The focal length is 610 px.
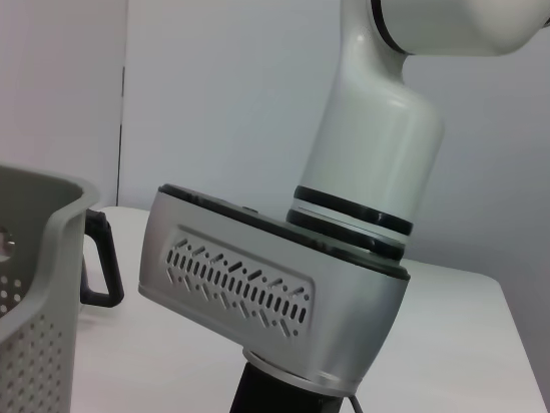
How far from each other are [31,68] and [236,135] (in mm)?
308

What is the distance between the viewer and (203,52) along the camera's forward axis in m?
0.887

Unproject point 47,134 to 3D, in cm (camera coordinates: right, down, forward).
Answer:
(-27.8, -8.8, 75.8)

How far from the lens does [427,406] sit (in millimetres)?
523

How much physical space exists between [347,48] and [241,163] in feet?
2.067

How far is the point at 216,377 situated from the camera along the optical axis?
523 mm

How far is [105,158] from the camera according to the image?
35.80 inches

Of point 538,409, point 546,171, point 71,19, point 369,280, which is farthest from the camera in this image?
point 546,171

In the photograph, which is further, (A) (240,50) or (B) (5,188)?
(A) (240,50)

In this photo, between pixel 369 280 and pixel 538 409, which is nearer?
pixel 369 280

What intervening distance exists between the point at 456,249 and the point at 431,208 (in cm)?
7.4

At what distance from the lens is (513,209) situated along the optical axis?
0.885 meters

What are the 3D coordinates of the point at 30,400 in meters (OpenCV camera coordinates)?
(-0.124, 0.099, 0.315)

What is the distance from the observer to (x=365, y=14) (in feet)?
0.970

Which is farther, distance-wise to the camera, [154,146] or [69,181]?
[154,146]

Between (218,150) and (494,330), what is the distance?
1.524 feet

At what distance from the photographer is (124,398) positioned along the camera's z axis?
482mm

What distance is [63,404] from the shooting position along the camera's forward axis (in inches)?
14.15

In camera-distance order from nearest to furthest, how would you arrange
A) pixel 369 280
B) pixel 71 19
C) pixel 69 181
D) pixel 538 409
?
1. pixel 369 280
2. pixel 69 181
3. pixel 538 409
4. pixel 71 19

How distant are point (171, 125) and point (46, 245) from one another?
0.643 metres

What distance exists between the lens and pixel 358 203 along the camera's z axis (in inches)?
10.84

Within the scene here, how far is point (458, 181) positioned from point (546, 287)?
0.686 feet

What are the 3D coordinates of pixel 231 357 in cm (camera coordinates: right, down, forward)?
(-3.9, 13.7, 55.6)
